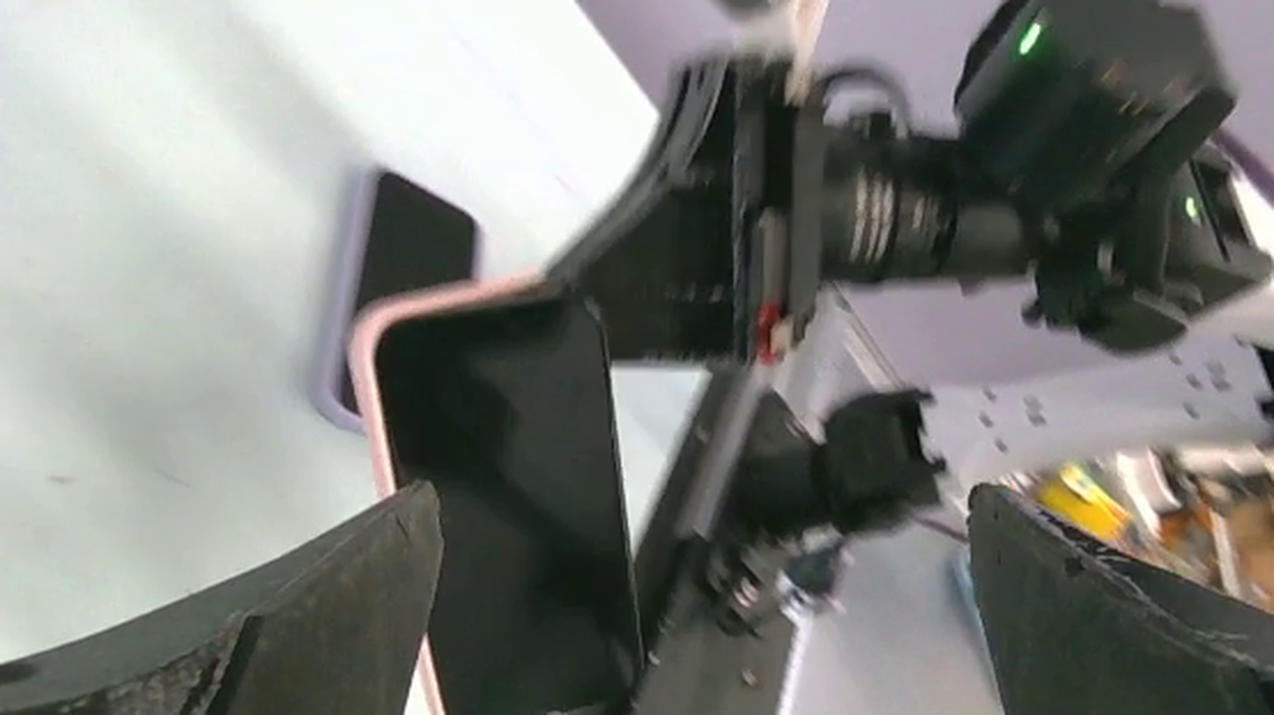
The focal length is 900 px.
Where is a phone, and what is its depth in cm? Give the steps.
Location: (481, 382)
Edge pixels: (460, 282), (561, 712)
Size in pixels = sqrt((561 - 460)^2 + (712 - 282)^2) = 442 px
True size: about 14.2 cm
Depth = focal length * true size / size in pixels = 900 * 14.2 / 442 = 28.9 cm
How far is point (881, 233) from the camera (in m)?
0.304
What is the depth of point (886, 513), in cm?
57.0
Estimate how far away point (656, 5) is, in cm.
75.4
